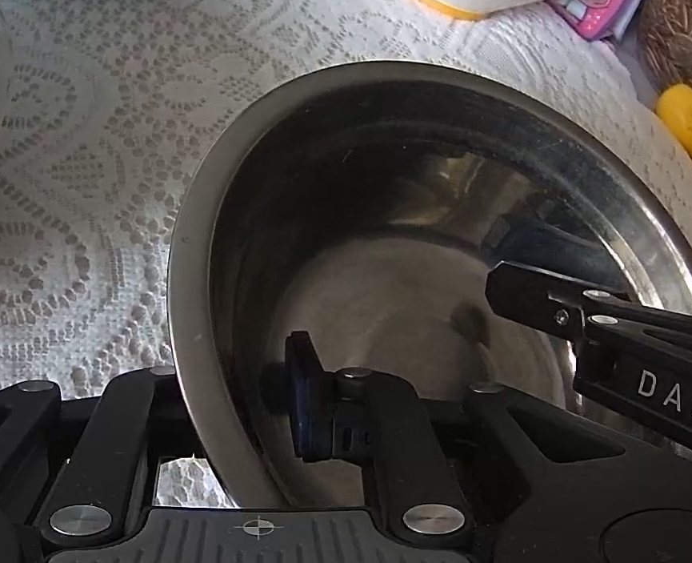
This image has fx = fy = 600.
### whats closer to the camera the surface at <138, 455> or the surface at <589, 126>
the surface at <138, 455>

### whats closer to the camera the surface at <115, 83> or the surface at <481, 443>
the surface at <481, 443>

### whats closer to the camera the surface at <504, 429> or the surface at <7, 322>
the surface at <504, 429>

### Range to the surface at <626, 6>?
~35.7 cm

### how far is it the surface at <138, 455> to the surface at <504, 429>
~5.3 cm

